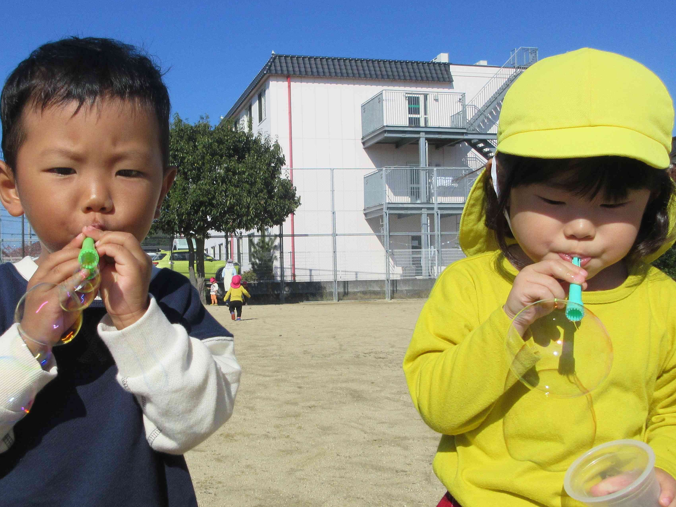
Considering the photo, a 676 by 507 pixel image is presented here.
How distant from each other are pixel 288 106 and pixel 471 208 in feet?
74.7

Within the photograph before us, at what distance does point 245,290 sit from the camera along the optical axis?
47.5ft

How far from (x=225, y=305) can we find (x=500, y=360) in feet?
55.9

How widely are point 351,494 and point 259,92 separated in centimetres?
2379

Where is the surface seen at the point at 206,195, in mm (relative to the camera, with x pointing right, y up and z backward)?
(-3371, 1496, -16173)

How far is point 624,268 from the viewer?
4.98 ft

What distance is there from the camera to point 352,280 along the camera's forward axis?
18.5 metres

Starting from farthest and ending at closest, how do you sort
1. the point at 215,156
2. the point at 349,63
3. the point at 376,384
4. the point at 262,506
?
the point at 349,63, the point at 215,156, the point at 376,384, the point at 262,506

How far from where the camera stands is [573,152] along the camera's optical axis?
124cm

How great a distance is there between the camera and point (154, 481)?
1.36 metres

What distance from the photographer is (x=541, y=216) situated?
1.31m

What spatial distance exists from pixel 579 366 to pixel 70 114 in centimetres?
118

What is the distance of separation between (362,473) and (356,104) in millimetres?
22242

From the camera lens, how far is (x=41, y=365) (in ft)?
3.99

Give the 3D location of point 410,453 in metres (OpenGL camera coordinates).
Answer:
(0.46, -1.27, -4.03)

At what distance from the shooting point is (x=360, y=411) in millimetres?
5088

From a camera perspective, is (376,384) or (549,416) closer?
(549,416)

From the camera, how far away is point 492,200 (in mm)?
1566

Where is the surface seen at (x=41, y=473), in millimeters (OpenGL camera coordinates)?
(-601, -446, -1268)

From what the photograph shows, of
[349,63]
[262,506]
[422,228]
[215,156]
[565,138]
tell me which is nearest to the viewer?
[565,138]

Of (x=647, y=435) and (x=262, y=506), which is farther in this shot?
(x=262, y=506)

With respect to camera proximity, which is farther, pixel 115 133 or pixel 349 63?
pixel 349 63

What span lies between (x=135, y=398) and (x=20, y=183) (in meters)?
0.53
